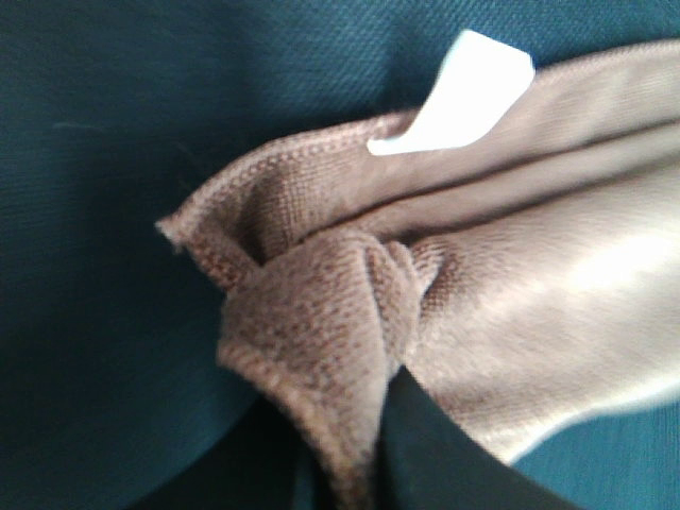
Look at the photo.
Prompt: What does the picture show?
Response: A close-up of a crumpled pinkish-brown cloth with a white tag on its edge, lying on a dark blue surface.

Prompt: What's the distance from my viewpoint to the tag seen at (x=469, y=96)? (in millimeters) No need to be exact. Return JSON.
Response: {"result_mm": 153}

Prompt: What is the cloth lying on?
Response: a dark blue surface

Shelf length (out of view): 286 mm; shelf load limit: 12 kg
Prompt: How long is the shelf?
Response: The shelf is 286 mm long.

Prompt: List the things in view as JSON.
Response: ["pinkish-brown cloth", "white tag", "dark blue surface"]

